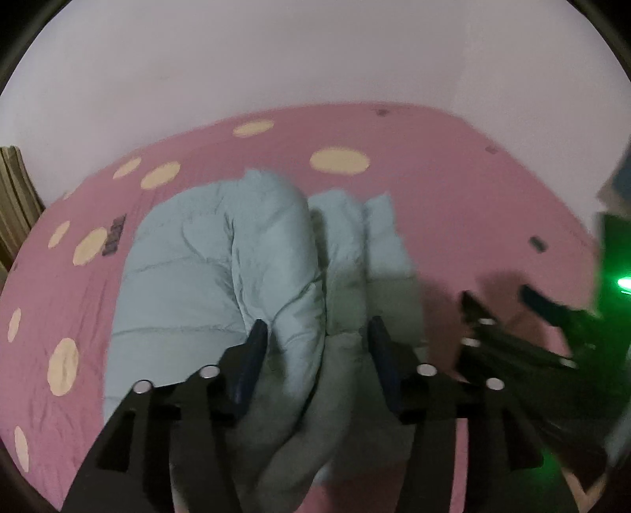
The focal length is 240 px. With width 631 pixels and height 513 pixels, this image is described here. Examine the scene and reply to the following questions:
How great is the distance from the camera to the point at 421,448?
0.138ft

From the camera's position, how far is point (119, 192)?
41.4 cm

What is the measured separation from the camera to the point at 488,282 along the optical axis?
242 millimetres

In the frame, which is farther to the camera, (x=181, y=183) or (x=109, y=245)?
(x=181, y=183)

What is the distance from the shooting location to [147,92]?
1.498ft

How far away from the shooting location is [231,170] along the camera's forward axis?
40.6 centimetres

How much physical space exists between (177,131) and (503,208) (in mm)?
884

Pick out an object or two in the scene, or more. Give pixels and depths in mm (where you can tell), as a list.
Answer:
- striped cloth (16, 197)
- pale blue-grey puffer jacket (205, 276)
- pink bed sheet (454, 178): 374 mm

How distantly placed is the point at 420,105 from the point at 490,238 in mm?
690

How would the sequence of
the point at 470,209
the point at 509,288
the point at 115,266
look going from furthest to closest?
the point at 470,209, the point at 115,266, the point at 509,288

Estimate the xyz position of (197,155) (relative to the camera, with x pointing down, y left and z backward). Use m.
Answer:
(-0.245, 0.272, -0.464)

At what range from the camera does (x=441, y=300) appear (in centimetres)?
23.4

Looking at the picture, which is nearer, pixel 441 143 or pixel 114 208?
pixel 114 208

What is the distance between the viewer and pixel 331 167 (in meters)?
0.388

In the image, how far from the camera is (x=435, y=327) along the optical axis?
0.704 feet

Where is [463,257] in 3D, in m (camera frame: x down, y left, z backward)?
(-0.008, -0.187, -0.269)

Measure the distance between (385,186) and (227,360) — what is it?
0.349m

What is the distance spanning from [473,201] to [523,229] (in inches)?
4.21
